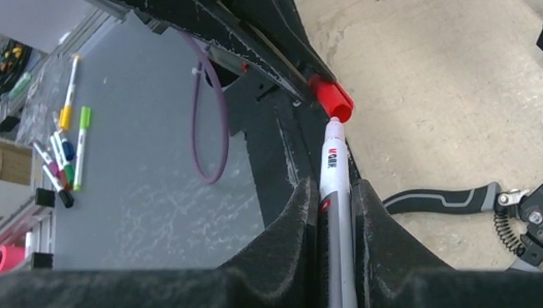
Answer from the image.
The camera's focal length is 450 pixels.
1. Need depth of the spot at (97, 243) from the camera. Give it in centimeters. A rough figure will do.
Estimated at 65 cm.
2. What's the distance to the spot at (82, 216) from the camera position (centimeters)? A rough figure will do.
Approximately 70 cm.
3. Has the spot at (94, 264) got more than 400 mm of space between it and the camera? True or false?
true
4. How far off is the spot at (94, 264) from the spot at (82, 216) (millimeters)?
Somewhere around 90 mm.
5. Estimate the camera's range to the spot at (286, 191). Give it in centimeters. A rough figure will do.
The depth is 44 cm.
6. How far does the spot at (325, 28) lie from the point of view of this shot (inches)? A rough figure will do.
18 in.
